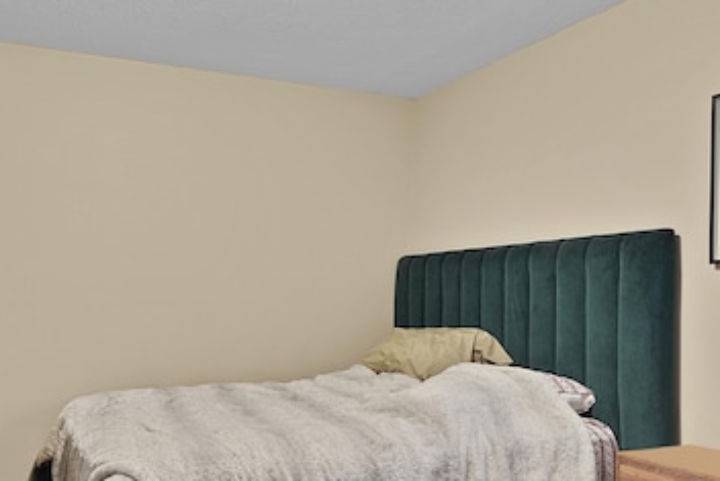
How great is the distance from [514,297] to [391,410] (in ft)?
3.40

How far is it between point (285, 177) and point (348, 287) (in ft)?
2.52

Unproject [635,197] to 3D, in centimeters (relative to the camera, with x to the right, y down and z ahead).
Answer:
(111, -17, 300)

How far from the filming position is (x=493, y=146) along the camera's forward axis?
147 inches

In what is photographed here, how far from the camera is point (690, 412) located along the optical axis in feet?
9.04

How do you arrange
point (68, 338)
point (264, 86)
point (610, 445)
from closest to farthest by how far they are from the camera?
point (610, 445) < point (68, 338) < point (264, 86)

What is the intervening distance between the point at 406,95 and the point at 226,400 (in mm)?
2317

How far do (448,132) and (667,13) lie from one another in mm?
1368

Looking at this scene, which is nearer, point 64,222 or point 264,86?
point 64,222

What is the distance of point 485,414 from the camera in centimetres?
253

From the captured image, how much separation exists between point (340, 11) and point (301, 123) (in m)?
1.05

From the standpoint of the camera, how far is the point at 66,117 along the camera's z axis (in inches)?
128

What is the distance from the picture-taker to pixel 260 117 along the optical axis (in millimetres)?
3845

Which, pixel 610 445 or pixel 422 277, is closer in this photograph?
pixel 610 445

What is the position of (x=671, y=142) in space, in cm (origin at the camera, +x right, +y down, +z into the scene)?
(119, -37, 288)

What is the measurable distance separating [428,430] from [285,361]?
5.26 feet

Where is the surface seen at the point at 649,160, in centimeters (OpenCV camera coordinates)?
(114, -31, 295)

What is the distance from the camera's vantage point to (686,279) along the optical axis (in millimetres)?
2800

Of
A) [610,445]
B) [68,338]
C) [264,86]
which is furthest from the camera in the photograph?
[264,86]

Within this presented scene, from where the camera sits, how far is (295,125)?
396 cm

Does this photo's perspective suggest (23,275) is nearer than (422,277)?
Yes

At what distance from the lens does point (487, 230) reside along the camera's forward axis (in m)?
3.72

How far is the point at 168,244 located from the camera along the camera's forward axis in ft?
11.5
